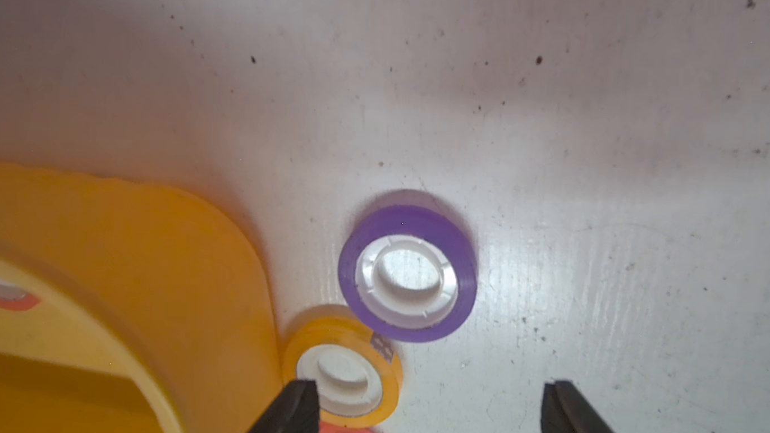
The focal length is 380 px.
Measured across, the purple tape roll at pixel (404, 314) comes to 52mm.
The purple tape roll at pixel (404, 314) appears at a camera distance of 153mm.
